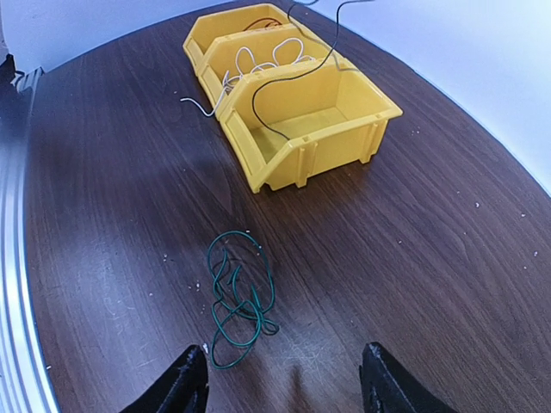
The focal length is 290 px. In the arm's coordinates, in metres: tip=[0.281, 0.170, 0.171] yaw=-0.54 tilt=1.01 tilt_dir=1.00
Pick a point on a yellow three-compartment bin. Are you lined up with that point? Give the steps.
Yellow three-compartment bin: pixel (333, 115)
Going straight down, the gripper lands at: (278, 372)
Gap right in the image ~ 0.080 m
Gap up in the image ~ 0.317 m
Image right, in the arm's axes = (cos(yaw), sin(yaw)) = (cos(-0.54), sin(-0.54)) = (0.858, -0.514)
Image up, in the arm's axes = (-sin(yaw), cos(yaw)) = (0.514, 0.858)
Move = gap right * image right + gap up * image up = 0.080 * (0.858, -0.514) + 0.317 * (0.514, 0.858) = (0.232, 0.231) m
New position = tip + move = (0.281, 0.170) + (0.232, 0.231) = (0.513, 0.401) m
Length of the move = sqrt(0.232**2 + 0.231**2) = 0.327 m
Lined up (within 0.02 m)? 0.327 >= 0.02, so no
